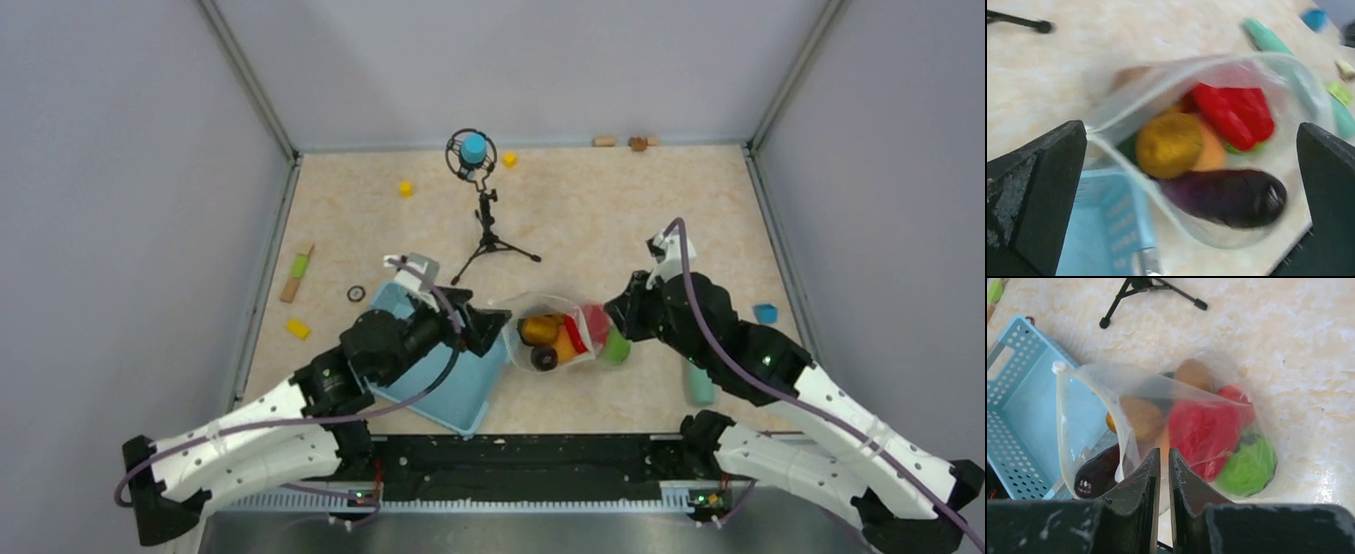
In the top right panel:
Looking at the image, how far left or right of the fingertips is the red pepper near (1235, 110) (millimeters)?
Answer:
About 45mm to the right.
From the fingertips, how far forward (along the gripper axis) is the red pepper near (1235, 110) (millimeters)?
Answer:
I'd say 132mm.
